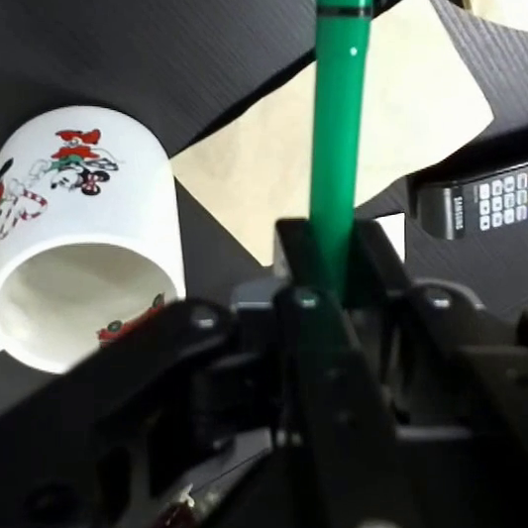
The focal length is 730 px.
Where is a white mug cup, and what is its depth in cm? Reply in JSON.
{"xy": [89, 210], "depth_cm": 31.5}
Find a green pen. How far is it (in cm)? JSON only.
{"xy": [343, 52], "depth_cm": 14.2}
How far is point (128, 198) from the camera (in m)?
0.328
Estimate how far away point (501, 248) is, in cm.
50.0
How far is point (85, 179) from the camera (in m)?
0.328
